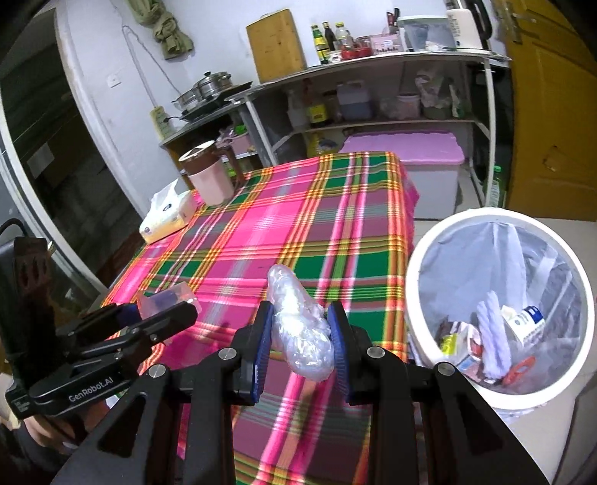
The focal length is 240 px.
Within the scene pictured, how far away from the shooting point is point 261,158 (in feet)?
3.630

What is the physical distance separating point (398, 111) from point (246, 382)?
1201 millimetres

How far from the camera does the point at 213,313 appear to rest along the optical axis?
27.4cm

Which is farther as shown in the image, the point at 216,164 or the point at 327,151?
the point at 327,151

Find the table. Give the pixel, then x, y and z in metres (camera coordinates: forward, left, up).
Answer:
(300, 230), at (0.340, -0.003, 0.017)

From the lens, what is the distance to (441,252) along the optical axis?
25.2 centimetres

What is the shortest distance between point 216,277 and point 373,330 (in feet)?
0.753

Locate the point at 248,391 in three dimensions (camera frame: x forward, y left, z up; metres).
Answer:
(0.061, 0.015, -0.046)

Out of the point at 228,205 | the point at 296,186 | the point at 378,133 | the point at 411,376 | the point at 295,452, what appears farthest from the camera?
the point at 378,133

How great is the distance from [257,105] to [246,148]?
0.749 ft

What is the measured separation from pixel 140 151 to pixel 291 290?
1.549 m

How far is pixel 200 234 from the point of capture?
44.1cm

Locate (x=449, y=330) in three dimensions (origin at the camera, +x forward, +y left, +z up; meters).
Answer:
(0.245, -0.197, -0.112)

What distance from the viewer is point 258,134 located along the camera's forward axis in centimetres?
103.3

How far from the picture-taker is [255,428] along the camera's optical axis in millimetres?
153

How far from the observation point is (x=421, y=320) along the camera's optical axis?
175mm

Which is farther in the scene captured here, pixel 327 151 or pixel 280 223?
pixel 327 151

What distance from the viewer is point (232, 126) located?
43.53 inches
